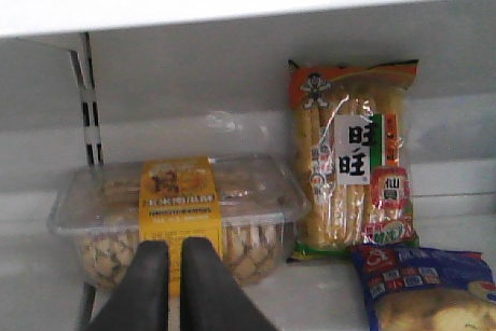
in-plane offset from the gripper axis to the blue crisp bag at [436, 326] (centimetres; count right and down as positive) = 19.6, 19.3
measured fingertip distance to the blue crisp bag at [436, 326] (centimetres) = 35.0
